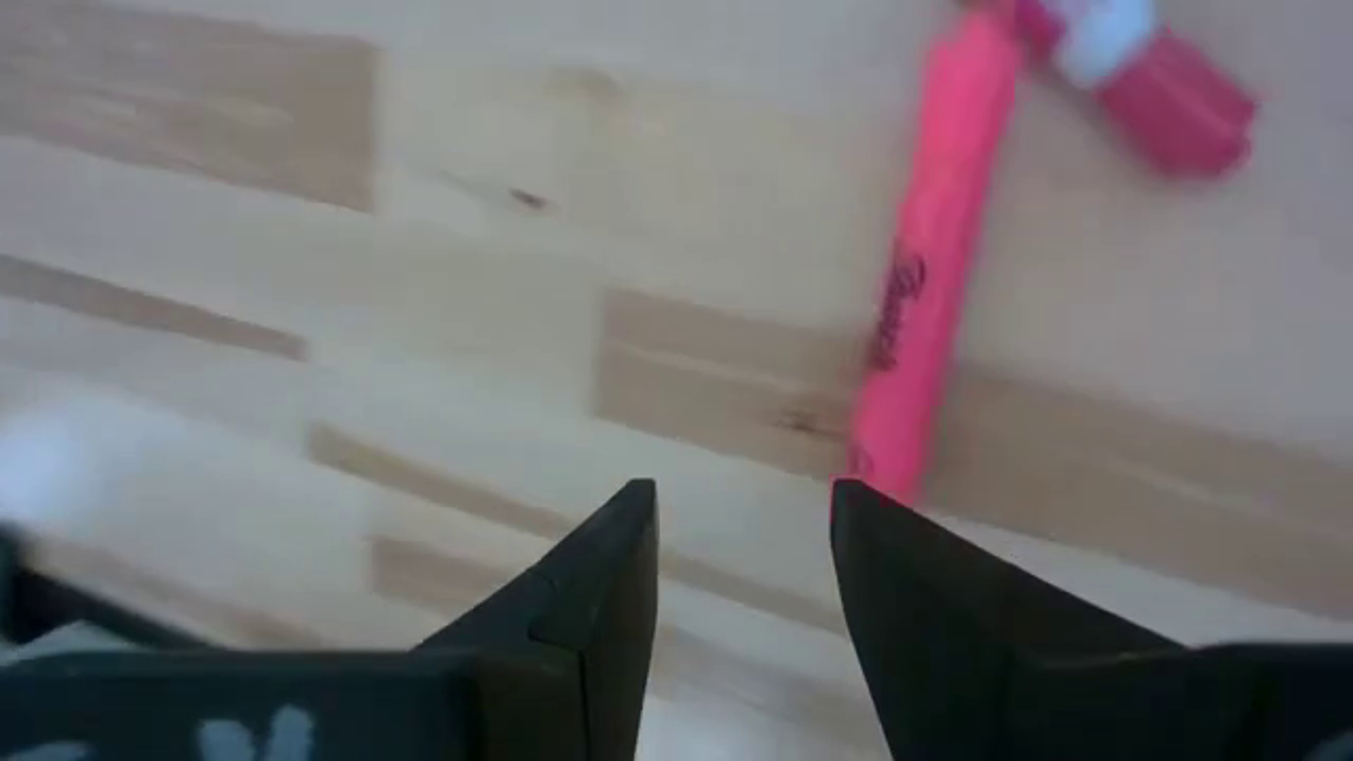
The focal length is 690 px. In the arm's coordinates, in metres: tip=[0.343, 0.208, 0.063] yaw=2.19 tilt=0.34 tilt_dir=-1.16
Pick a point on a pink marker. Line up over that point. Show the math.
Pink marker: at (975, 64)
Spot straight below the gripper: (806, 389)
Error right in the picture ≈ 0.029 m
Error up in the picture ≈ 0.070 m
Picture right, in the arm's axes = (cos(yaw), sin(yaw)) = (cos(2.19), sin(2.19)) = (-0.580, 0.814)
Picture up, in the arm's axes = (-sin(yaw), cos(yaw)) = (-0.814, -0.580)
Move = error right · picture right + error up · picture up = 0.029 · (-0.580, 0.814) + 0.070 · (-0.814, -0.580) = (-0.074, -0.017) m
New position = tip + move = (0.343, 0.208) + (-0.074, -0.017) = (0.269, 0.191) m
Distance to move = √((-0.074)² + (-0.017)²) = 0.076 m
Lined up before the move (within 0.02 m)? 0.076 ≥ 0.02, so no
